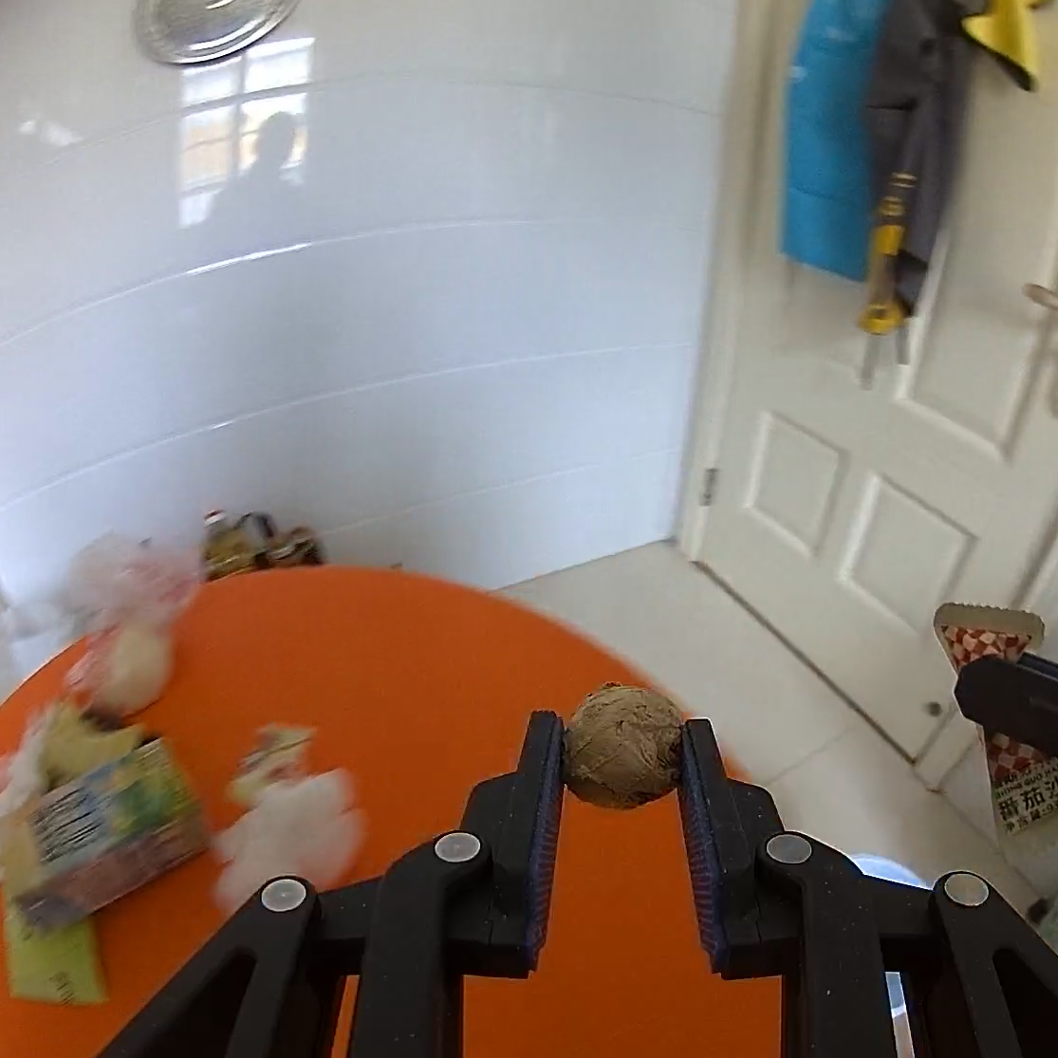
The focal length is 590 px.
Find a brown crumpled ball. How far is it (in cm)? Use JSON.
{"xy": [622, 746], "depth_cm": 10.9}
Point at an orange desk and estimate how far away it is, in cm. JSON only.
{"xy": [388, 682], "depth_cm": 32.3}
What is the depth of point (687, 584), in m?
1.45
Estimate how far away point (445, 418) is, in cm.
103.1
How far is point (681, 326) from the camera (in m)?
1.11
